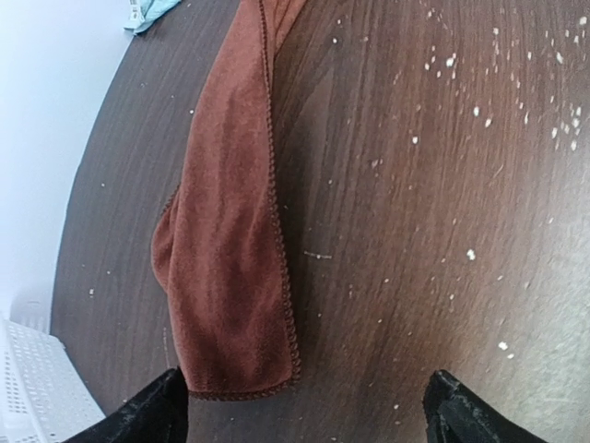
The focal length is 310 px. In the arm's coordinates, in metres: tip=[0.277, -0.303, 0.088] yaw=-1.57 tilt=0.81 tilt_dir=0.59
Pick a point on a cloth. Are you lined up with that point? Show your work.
Cloth: pixel (218, 254)
Where the gripper would land, going straight down: (376, 354)
Gap right in the picture ≈ -0.095 m
Gap up in the picture ≈ 0.058 m
Picture right, in the arm's axes = (cos(yaw), sin(yaw)) = (cos(-1.57), sin(-1.57)) = (0.001, -1.000)
Picture up, in the arm's axes = (-sin(yaw), cos(yaw)) = (1.000, 0.001)
Move = gap right · picture right + gap up · picture up = -0.095 · (0.001, -1.000) + 0.058 · (1.000, 0.001) = (0.058, 0.095) m
Goal = tip + move = (0.277, -0.303) + (0.058, 0.095) = (0.335, -0.208) m
Distance to move = √(0.058² + 0.095²) = 0.111 m
Lined up (within 0.02 m)? 0.111 ≥ 0.02, so no
